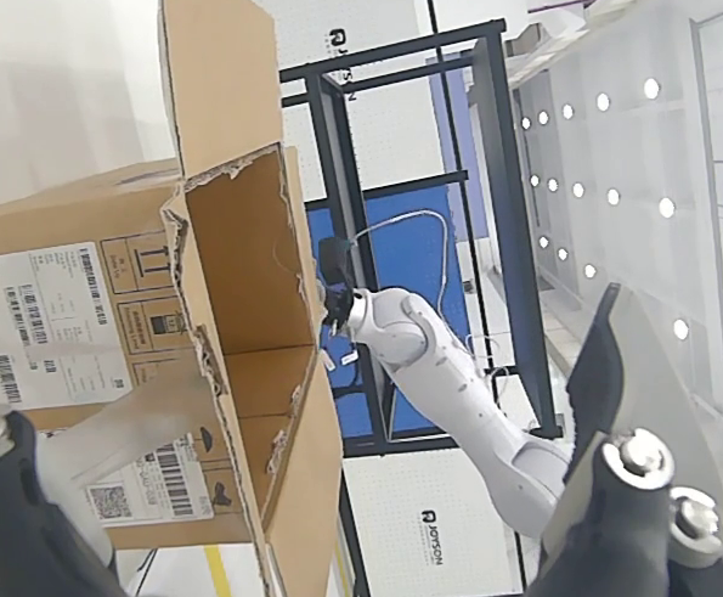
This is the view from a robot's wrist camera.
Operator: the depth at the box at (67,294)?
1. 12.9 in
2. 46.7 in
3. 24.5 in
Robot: 1
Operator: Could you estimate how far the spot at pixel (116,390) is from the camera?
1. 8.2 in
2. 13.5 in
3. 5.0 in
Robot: 2
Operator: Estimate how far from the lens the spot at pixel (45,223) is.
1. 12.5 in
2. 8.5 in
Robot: 1
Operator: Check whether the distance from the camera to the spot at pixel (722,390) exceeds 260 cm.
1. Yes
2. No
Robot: 1
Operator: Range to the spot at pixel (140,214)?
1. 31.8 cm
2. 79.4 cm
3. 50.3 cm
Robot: 1
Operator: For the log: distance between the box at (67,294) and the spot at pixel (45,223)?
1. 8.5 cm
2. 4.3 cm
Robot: 2
